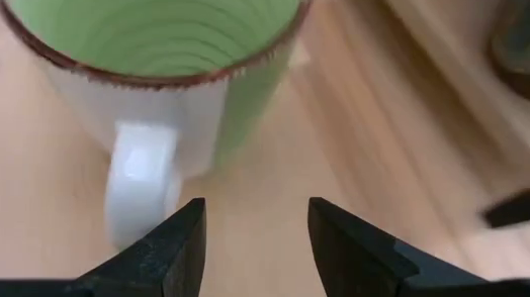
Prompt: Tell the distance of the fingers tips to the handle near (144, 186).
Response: 41 millimeters, roughly.

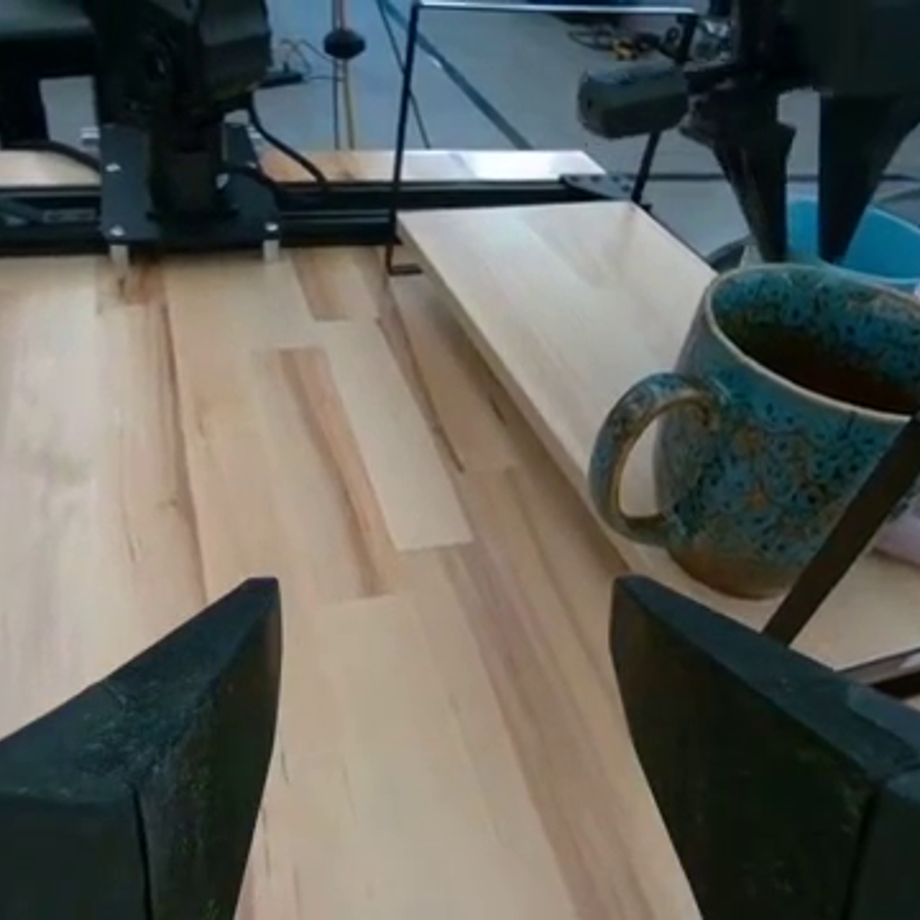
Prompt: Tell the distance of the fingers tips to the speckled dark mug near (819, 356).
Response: 295 millimeters, roughly.

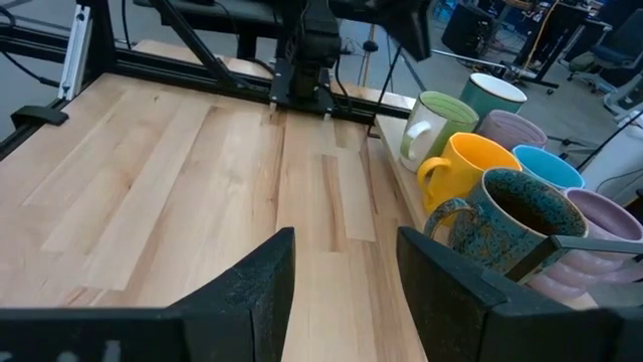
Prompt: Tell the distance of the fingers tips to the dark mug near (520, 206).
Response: 320 millimeters, roughly.

